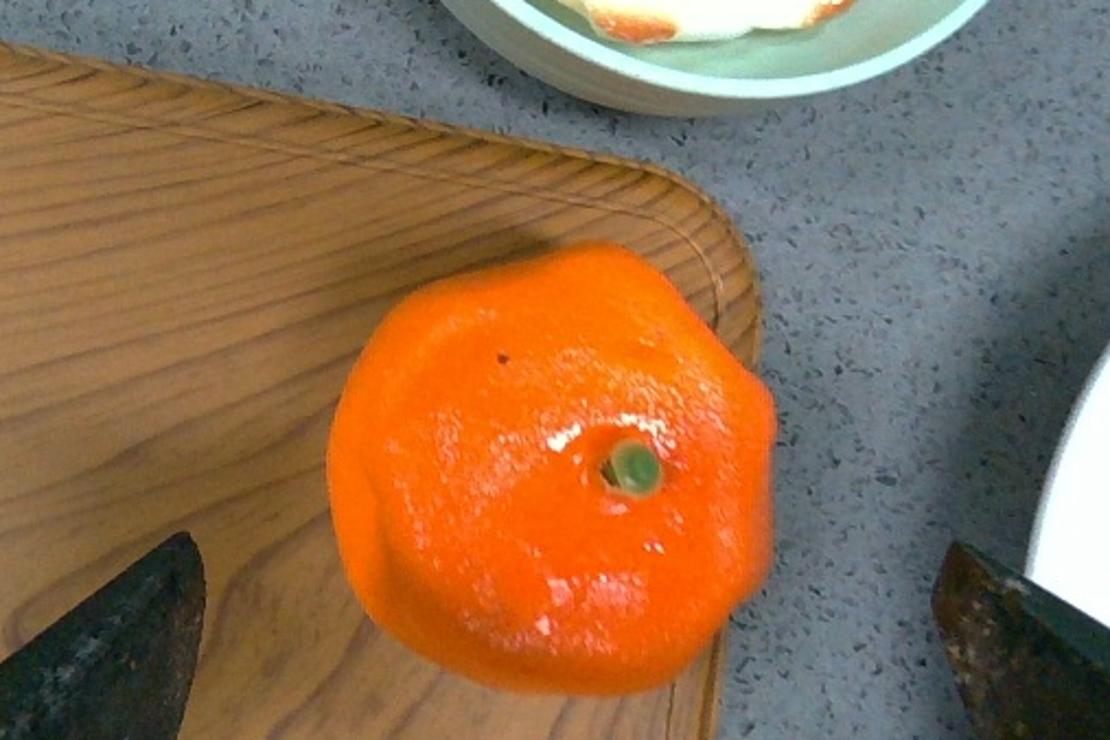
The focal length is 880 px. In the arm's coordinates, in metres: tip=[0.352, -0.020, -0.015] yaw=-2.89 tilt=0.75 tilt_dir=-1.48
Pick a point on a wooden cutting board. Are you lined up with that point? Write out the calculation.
Wooden cutting board: pixel (44, 311)
Where the gripper would land if it went straight down: (529, 574)
Gap right in the picture ≈ -0.084 m
Gap up in the picture ≈ 0.048 m
Picture right, in the arm's axes = (cos(yaw), sin(yaw)) = (cos(-2.89), sin(-2.89)) = (-0.969, -0.249)
Picture up, in the arm's axes = (-sin(yaw), cos(yaw)) = (0.249, -0.969)
Move = gap right × picture right + gap up × picture up = -0.084 × (-0.969, -0.249) + 0.048 × (0.249, -0.969) = (0.093, -0.026) m
Target = tip + move = (0.352, -0.020) + (0.093, -0.026) = (0.445, -0.046) m
Length of the move = √(0.093² + (-0.026)²) = 0.097 m
Lined up (within 0.02 m)? 0.097 ≥ 0.02, so no
